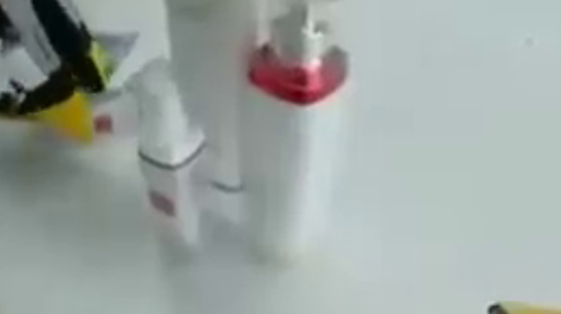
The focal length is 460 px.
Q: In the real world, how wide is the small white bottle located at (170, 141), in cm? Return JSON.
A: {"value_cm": 3.1}
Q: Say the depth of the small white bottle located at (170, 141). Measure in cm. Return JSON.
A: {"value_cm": 21.3}
